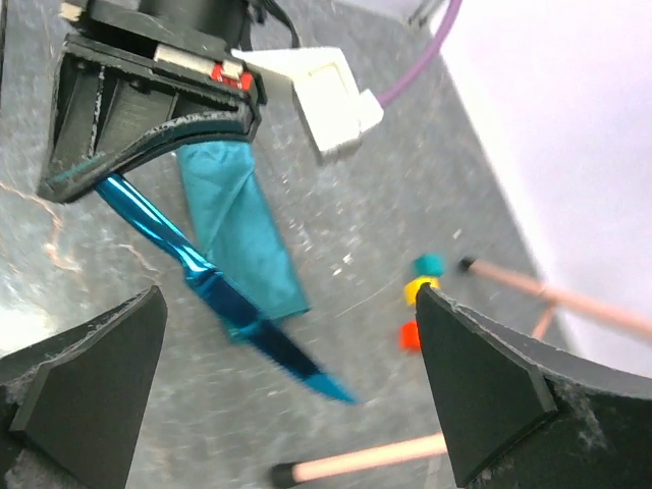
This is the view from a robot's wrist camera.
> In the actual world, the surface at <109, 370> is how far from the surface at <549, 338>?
about 655 mm
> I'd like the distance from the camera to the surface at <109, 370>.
about 100 mm
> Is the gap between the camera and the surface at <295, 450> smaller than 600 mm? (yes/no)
yes
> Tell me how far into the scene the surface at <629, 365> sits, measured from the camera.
about 619 mm
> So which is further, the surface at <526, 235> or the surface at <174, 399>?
the surface at <526, 235>
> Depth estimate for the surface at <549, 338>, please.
about 635 mm
